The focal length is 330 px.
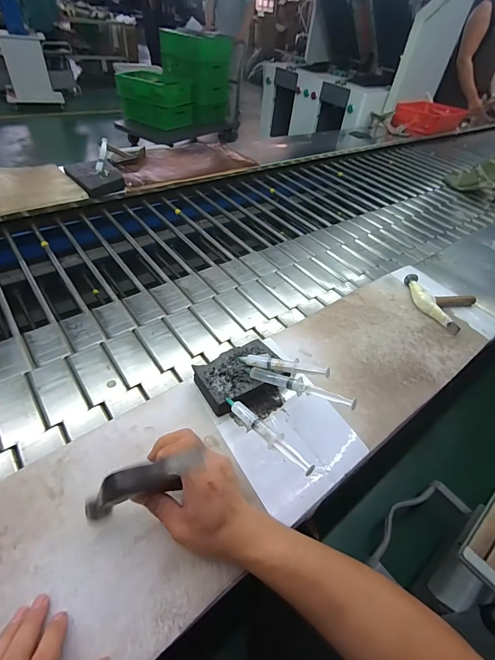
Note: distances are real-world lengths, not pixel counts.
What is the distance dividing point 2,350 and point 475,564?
38.01 inches

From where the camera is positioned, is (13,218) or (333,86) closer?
(13,218)

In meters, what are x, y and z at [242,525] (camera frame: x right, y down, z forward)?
(-0.005, 0.202, 0.345)

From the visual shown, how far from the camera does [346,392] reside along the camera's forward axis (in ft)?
1.788

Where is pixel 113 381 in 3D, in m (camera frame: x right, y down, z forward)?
(-0.231, 0.088, 0.576)

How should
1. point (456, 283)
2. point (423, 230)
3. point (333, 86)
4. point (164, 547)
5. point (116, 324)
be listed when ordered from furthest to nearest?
point (333, 86) > point (423, 230) > point (456, 283) > point (116, 324) > point (164, 547)

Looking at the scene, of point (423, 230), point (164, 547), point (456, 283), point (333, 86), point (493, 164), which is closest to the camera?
point (164, 547)

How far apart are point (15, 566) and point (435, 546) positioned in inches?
44.08

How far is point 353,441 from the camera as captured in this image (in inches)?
19.41

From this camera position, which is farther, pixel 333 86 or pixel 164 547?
pixel 333 86

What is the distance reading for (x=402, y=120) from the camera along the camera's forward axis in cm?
200.4

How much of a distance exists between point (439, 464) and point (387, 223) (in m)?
0.982

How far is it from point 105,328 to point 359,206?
0.993m

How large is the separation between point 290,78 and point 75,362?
2.295 metres

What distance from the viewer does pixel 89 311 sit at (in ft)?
2.256

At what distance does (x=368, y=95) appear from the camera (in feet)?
5.902

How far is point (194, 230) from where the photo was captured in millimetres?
1005

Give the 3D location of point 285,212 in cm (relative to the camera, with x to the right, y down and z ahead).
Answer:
(12.9, -40.3, 114.8)

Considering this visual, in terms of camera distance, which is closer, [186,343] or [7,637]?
[7,637]

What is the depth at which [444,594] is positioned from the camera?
826 mm

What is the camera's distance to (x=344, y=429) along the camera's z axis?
1.671 ft

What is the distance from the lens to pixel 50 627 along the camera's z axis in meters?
0.307

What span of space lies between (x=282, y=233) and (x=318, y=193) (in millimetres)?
367
